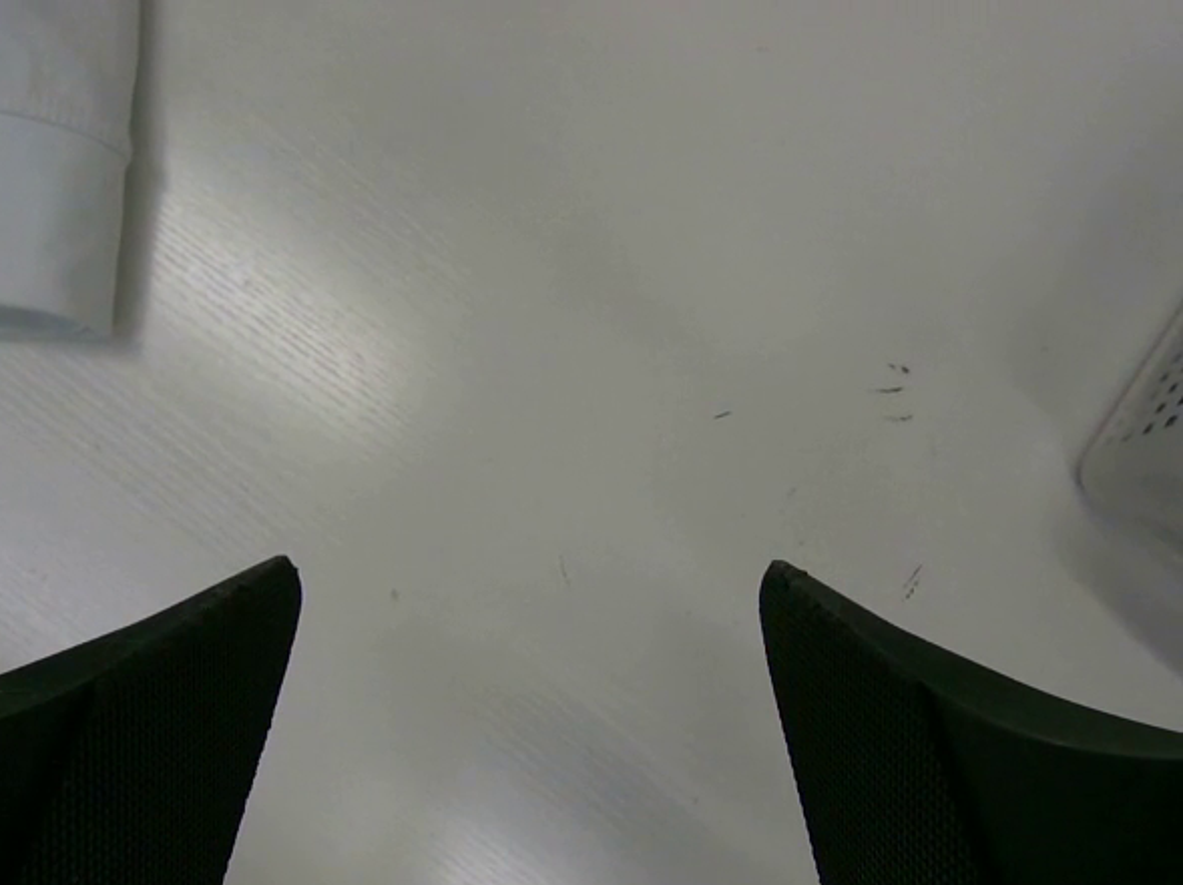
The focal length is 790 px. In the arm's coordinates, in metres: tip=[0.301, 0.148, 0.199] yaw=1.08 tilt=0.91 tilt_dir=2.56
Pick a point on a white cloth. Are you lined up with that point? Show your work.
White cloth: pixel (15, 89)
Spot straight below the gripper: (494, 536)
Offset right in the image ≈ -0.176 m
Offset up in the image ≈ 0.163 m
Image right, in the arm's axes = (cos(yaw), sin(yaw)) = (cos(1.08), sin(1.08)) = (0.471, 0.882)
Image up, in the arm's axes = (-sin(yaw), cos(yaw)) = (-0.882, 0.471)
Move = offset right · image right + offset up · image up = -0.176 · (0.471, 0.882) + 0.163 · (-0.882, 0.471) = (-0.227, -0.078) m
New position = tip + move = (0.301, 0.148) + (-0.227, -0.078) = (0.074, 0.070) m
Length of the move = √((-0.227)² + (-0.078)²) = 0.240 m
Lined up (within 0.02 m)? 0.240 ≥ 0.02, so no
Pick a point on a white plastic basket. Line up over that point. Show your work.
White plastic basket: pixel (1131, 470)
Spot straight below the gripper: (494, 536)
Offset right in the image ≈ 0.261 m
Offset up in the image ≈ 0.027 m
Image right, in the arm's axes = (cos(yaw), sin(yaw)) = (cos(1.08), sin(1.08)) = (0.471, 0.882)
Image up, in the arm's axes = (-sin(yaw), cos(yaw)) = (-0.882, 0.471)
Move = offset right · image right + offset up · image up = 0.261 · (0.471, 0.882) + 0.027 · (-0.882, 0.471) = (0.099, 0.243) m
New position = tip + move = (0.301, 0.148) + (0.099, 0.243) = (0.400, 0.391) m
Length of the move = √(0.099² + 0.243²) = 0.262 m
Lined up before the move (within 0.02 m)? 0.262 ≥ 0.02, so no
